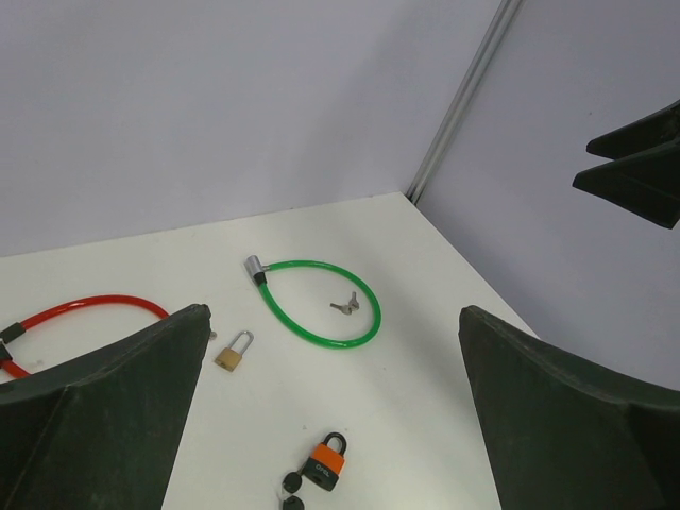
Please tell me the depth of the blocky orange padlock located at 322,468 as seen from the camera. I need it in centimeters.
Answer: 52.0
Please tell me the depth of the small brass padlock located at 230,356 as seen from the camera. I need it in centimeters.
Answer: 60.7
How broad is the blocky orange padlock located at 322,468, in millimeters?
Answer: 42
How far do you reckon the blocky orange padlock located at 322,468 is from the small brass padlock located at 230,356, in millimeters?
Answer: 205
